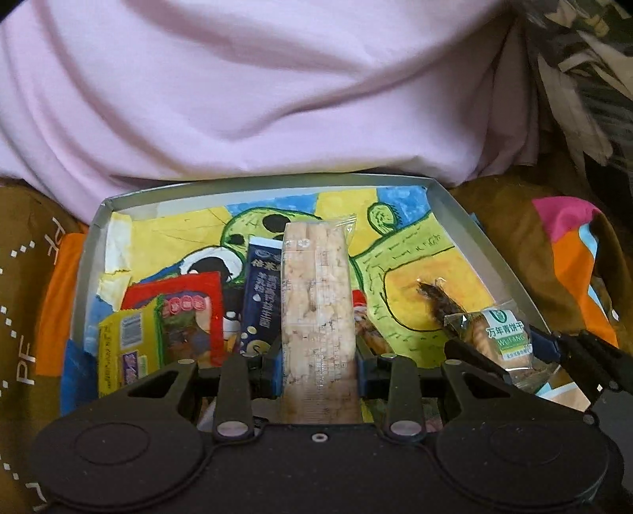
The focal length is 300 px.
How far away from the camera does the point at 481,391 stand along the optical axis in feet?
0.246

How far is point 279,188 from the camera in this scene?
267 mm

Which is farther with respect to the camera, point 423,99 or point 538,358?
point 423,99

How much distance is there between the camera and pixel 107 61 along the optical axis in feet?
0.459

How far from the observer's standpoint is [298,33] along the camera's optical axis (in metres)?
0.186

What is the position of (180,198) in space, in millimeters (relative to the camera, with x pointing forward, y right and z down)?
(236, -124, -66)

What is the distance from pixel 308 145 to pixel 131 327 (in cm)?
20.2

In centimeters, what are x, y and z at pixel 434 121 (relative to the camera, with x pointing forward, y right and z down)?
(29.4, 13.2, -17.5)

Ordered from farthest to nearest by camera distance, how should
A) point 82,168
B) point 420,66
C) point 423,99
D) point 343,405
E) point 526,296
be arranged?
point 423,99 → point 420,66 → point 526,296 → point 82,168 → point 343,405

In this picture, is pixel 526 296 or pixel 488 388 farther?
pixel 526 296

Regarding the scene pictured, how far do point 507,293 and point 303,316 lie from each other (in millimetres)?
212

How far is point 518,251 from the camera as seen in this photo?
0.776 ft

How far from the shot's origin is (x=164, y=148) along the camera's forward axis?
195mm

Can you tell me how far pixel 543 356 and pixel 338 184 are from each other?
0.237 meters

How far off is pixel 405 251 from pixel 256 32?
0.784ft

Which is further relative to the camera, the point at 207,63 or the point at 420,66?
the point at 420,66

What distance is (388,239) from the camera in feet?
0.909

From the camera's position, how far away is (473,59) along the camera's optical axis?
0.900 ft

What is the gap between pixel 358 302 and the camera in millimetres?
225

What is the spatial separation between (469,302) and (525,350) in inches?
3.93

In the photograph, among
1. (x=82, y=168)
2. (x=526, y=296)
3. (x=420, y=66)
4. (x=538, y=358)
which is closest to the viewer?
(x=538, y=358)

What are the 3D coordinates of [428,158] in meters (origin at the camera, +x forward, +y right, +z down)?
(0.284, 0.115, -0.122)

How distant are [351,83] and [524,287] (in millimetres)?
244
